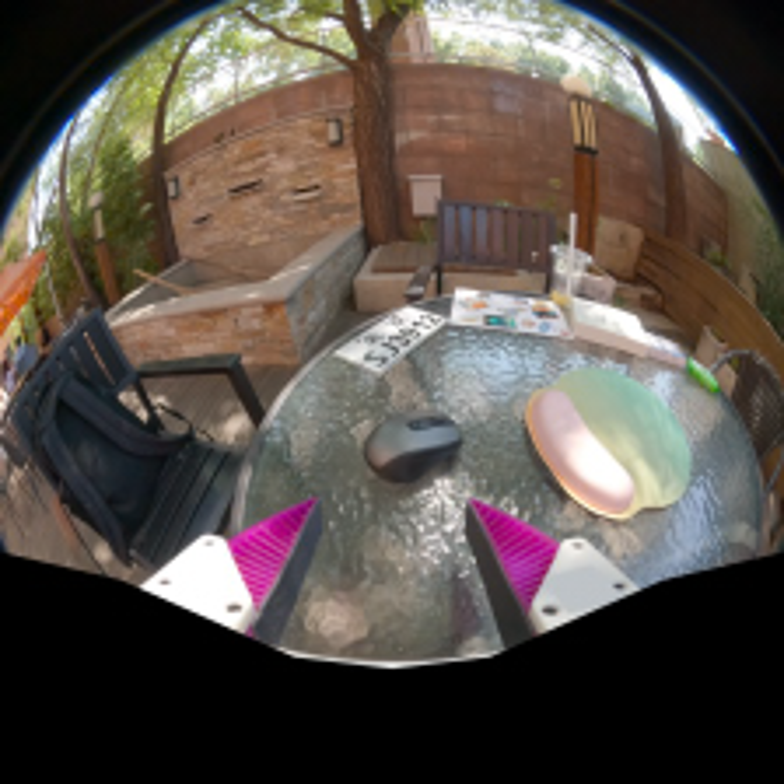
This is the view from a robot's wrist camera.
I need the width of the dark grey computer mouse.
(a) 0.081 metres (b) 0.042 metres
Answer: a
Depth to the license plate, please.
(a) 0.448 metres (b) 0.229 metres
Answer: a
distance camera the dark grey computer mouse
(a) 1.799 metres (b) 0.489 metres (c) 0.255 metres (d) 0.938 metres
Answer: c
